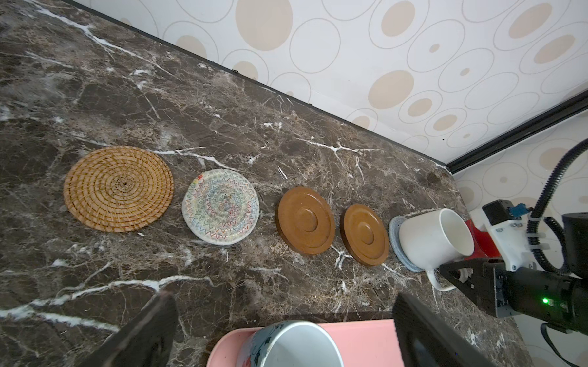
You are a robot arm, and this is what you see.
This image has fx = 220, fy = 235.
Please report the distance between the lens and point (436, 310). Answer in a sentence.
Answer:
It's 43.8 cm away.
Please report the distance between the lens and point (206, 125). Answer in a sentence.
Answer:
It's 35.7 cm away.
Please report the distance between the lens and point (508, 131). Answer in a sentence.
Answer:
It's 68.2 cm away.
Please report the distance between the lens and point (419, 178). Answer in a sentence.
Answer:
It's 63.1 cm away.
Please report the distance between the lens and point (113, 32). Answer in a sentence.
Answer:
It's 34.4 cm away.
Please report the distance between the lens and point (233, 134). Answer in a sentence.
Answer:
It's 37.7 cm away.
What distance is point (60, 147) from the camera at? Tell me briefly.
Answer:
Depth: 24.5 cm.
Can you estimate how far point (436, 310) is from point (233, 134)? Answer in a sentence.
Answer:
That's roughly 49.5 cm.
